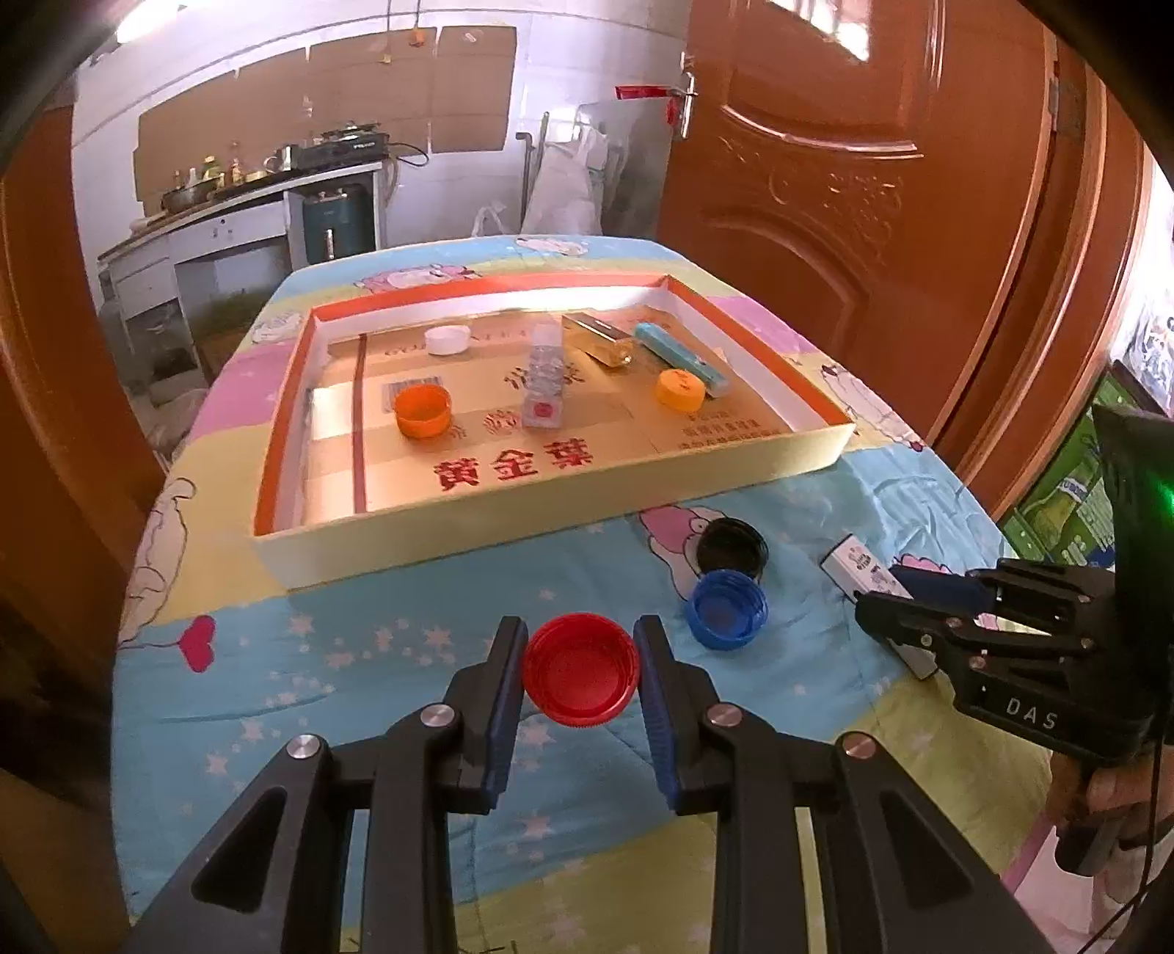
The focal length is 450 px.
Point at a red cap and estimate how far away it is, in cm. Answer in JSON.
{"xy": [580, 667], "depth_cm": 11.3}
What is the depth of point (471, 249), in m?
0.476
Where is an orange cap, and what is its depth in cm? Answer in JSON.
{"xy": [422, 405], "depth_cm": 21.6}
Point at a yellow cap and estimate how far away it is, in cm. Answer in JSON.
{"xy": [679, 389], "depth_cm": 25.1}
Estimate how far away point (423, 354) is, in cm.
27.0
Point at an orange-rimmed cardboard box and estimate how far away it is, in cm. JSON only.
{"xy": [352, 498], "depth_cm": 18.6}
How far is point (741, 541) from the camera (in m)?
0.185
